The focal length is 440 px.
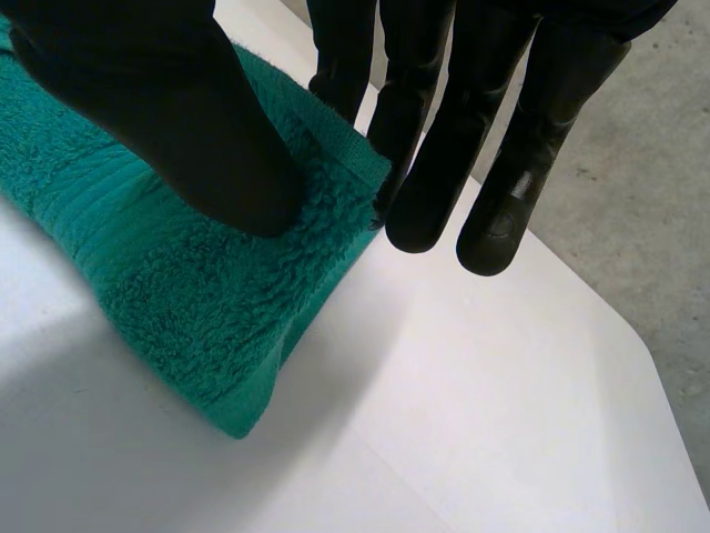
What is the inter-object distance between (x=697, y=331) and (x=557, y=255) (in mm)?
210

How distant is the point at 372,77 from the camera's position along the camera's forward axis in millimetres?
670

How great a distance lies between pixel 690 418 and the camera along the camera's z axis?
0.64 m

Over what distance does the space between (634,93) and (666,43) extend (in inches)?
2.35

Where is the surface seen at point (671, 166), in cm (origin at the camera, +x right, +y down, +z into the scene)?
(41.2, -12.4, 55.5)

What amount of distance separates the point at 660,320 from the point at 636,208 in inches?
6.64

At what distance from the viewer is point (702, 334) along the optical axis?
1.976 feet

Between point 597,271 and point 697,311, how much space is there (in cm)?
13.5

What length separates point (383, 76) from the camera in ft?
2.18

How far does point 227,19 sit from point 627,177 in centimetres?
55.2

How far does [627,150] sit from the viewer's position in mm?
570

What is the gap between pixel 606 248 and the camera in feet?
2.02

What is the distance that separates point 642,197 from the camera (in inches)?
22.81

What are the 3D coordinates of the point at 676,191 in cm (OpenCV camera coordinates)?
(42.2, -9.3, 56.2)

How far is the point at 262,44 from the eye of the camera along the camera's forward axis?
0.54 m

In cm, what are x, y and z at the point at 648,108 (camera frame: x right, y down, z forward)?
(37.5, -19.5, 54.6)

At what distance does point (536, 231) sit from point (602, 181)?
0.11 meters

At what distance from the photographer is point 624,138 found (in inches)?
22.29
